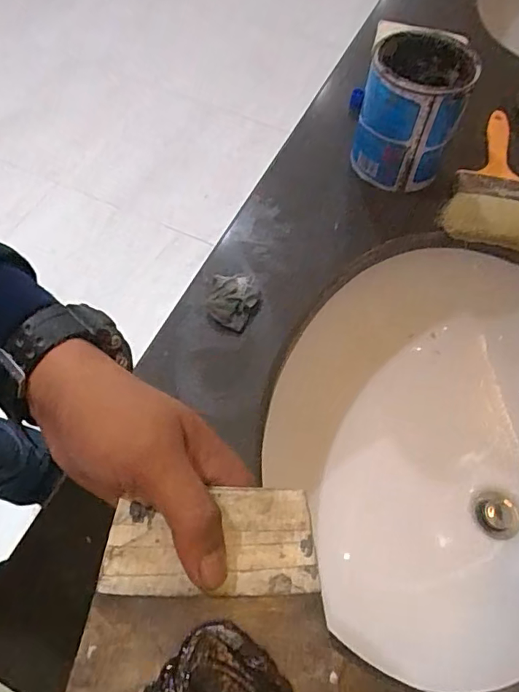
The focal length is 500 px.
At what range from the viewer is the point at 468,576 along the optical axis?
0.550 metres

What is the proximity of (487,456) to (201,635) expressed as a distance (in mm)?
512

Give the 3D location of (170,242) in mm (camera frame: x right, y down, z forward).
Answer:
(-301, -350, 1677)

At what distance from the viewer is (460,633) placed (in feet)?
1.678

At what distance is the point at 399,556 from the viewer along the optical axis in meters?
0.580

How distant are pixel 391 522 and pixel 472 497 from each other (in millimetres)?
101

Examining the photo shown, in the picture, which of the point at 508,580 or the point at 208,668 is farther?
the point at 508,580

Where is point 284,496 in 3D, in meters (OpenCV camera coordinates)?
(0.012, 0.069, 0.229)

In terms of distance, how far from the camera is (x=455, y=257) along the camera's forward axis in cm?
57.3

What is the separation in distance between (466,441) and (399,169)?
1.122 feet

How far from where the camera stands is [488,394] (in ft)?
2.028

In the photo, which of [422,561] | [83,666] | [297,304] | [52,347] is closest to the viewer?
[83,666]

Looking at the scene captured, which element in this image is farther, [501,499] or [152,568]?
[501,499]

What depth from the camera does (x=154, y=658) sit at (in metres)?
0.199

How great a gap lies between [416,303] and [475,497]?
0.245 m

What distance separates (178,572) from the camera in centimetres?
21.1

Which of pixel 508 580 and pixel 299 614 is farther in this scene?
pixel 508 580

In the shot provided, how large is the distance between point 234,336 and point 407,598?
0.348 metres

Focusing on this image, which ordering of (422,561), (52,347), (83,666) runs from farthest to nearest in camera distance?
1. (422,561)
2. (52,347)
3. (83,666)

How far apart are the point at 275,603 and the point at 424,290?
0.472 m

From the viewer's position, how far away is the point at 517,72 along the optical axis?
66.7 centimetres

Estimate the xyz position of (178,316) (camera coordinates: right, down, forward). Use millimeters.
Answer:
(-81, -30, 499)

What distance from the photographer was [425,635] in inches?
20.33
